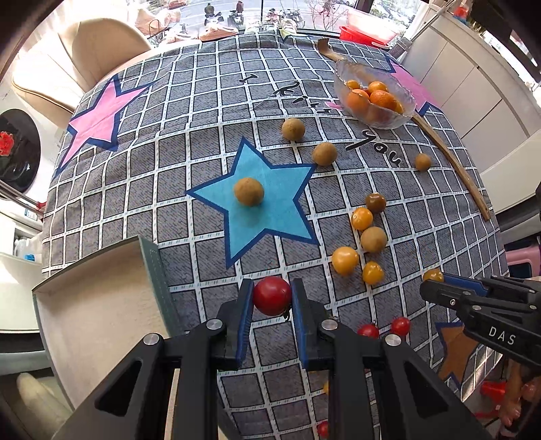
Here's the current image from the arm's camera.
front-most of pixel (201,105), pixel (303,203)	Pixel (303,203).
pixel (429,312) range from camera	17.9 cm.
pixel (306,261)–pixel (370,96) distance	23.0 cm.
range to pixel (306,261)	18.8 cm.
